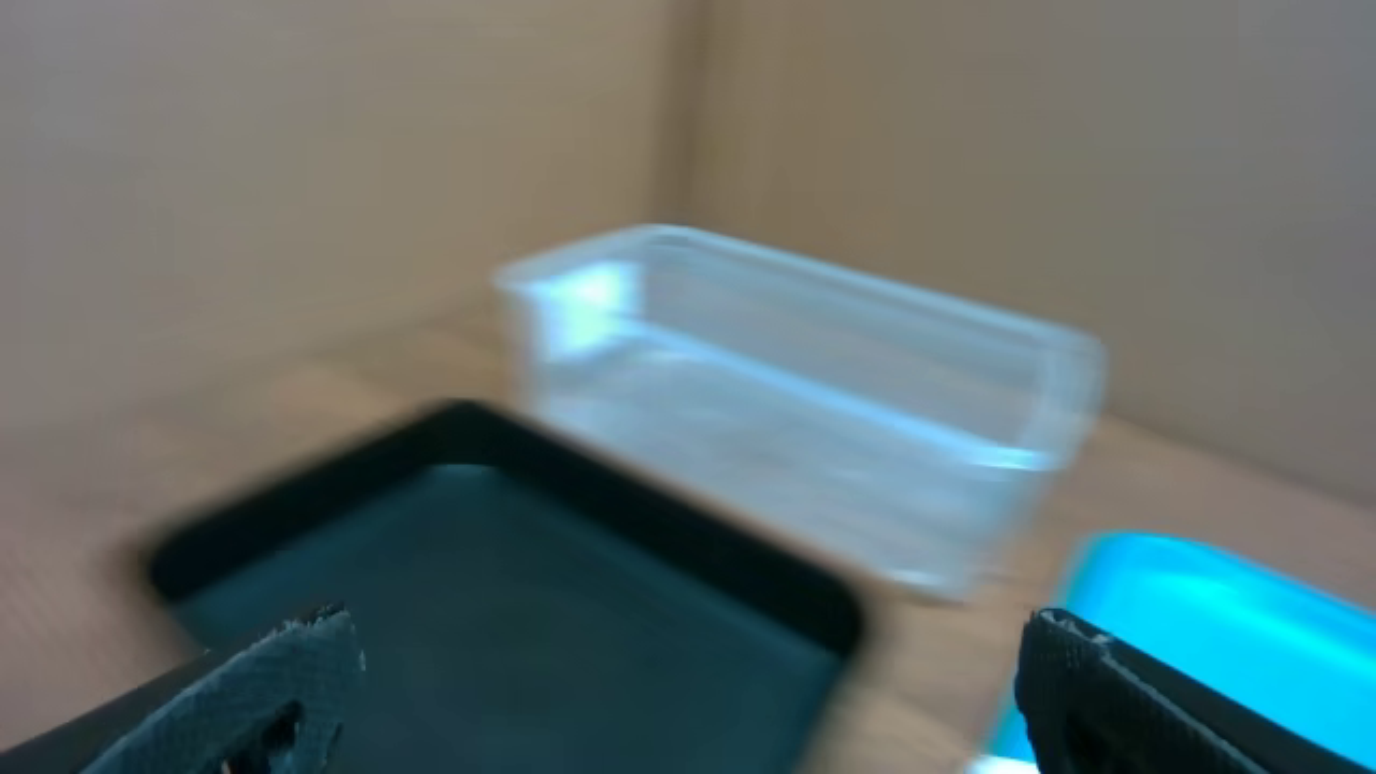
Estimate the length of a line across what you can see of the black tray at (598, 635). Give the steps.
Physical size ≈ 30.0 cm
Edges: (153, 588), (850, 588)
Size in pixels = 850 − 153 = 697 px
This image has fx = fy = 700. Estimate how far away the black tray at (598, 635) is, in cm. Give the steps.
Distance from the camera = focal length × physical size / size in pixels = 700 × 30.0 / 697 = 30.1 cm
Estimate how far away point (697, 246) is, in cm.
54.1
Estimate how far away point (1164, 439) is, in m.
0.537
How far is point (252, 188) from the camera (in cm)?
44.6
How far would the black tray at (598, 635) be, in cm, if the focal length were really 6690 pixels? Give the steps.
Distance from the camera = focal length × physical size / size in pixels = 6690 × 30.0 / 697 = 287.9 cm
